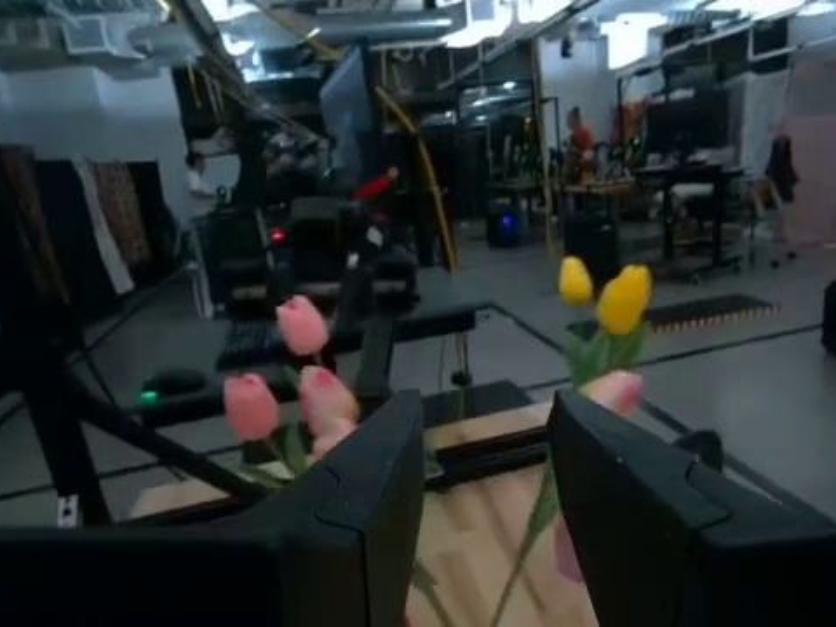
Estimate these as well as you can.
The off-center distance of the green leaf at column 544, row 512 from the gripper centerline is 5.9 centimeters to the right.
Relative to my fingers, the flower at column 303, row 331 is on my left.
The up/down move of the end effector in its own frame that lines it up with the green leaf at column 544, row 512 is 20.0 centimeters down.
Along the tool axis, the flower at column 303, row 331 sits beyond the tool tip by 34.3 centimeters.
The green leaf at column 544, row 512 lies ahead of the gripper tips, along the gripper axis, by 21.1 centimeters.
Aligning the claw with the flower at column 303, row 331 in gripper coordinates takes 12.5 centimeters to the left and 12.3 centimeters down.
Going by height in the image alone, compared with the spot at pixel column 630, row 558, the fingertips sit higher.
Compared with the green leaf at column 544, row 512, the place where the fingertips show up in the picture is higher.
